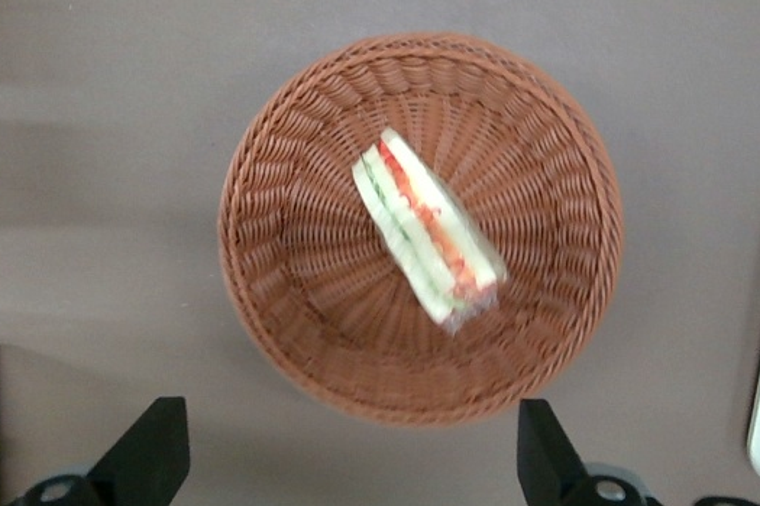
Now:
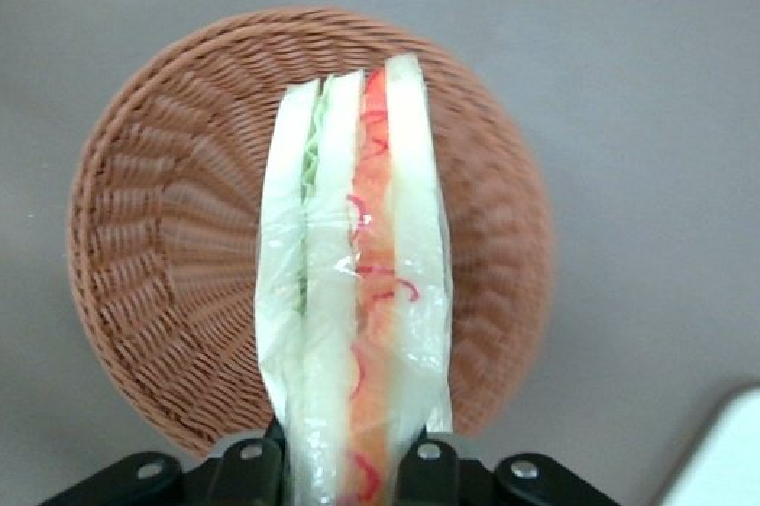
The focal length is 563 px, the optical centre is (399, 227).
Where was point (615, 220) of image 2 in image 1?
[641, 102]
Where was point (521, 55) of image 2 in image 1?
[511, 9]
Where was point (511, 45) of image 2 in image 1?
[500, 5]
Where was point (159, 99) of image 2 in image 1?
[258, 167]
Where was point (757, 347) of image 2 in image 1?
out of view
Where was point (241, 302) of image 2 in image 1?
[379, 298]
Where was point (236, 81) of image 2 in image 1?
[306, 129]
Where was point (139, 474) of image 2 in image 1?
on the gripper
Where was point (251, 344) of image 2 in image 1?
[400, 328]
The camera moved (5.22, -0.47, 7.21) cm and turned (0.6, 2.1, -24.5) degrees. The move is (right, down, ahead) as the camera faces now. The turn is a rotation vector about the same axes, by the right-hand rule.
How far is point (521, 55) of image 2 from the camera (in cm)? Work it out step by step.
Match in image 1: (511, 9)
Lens distortion: small
Corrected for the turn = (511, 9) rotated by (-0.6, -2.1, 24.5) degrees = (568, 78)
Shift in x = 568 - 521 = 47 px
Pixels from centre = 568 - 399 = 169 px
Depth = (focal length * move right - pixels from centre * move ahead) / shift = (563 * 5.22 - 169 * 7.21) / 47 = (2938.86 - 1218.49) / 47 = 1720.37 / 47 = 36.6 cm
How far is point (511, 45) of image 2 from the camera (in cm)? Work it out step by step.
Match in image 1: (500, 5)
Lens distortion: small
Corrected for the turn = (500, 5) rotated by (-0.6, -2.1, 24.5) degrees = (560, 70)
Shift in x = 560 - 511 = 49 px
Pixels from centre = 560 - 399 = 161 px
Depth = (focal length * move right - pixels from centre * move ahead) / shift = (563 * 5.22 - 161 * 7.21) / 49 = (2938.86 - 1160.81) / 49 = 1778.05 / 49 = 36.3 cm
